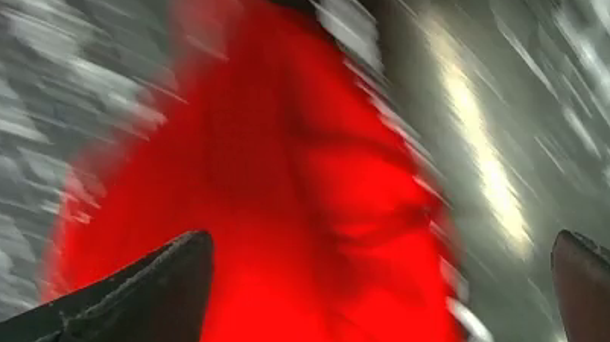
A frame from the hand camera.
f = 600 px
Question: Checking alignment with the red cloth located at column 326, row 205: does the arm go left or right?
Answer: left

